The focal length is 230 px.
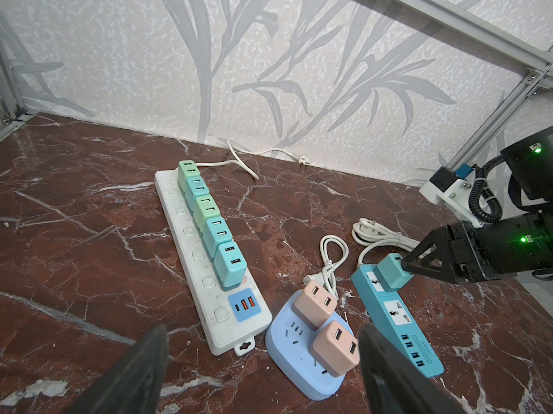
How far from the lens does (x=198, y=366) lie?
0.26 metres

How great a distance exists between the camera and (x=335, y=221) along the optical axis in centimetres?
53.2

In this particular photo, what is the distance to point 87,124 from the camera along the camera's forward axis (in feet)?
1.59

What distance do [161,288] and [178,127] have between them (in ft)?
1.35

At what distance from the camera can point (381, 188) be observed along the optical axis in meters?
0.72

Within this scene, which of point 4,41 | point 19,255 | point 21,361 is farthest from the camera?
point 4,41

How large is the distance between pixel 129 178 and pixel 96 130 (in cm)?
16.9

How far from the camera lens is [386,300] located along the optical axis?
37.8 cm

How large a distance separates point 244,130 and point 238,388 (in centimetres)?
52.5

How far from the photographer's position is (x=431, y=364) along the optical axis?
0.33 meters

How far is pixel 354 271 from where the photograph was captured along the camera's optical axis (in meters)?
0.44

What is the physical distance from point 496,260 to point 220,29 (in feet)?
1.89

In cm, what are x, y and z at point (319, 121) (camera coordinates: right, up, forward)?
(11.5, 21.7, 64.2)

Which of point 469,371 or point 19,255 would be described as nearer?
point 19,255

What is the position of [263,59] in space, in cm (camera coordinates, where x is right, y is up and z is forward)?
(-3.1, 31.0, 52.2)

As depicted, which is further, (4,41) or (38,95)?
(38,95)

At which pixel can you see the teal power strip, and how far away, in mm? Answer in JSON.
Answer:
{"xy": [404, 333], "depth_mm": 347}

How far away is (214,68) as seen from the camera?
51.4 centimetres
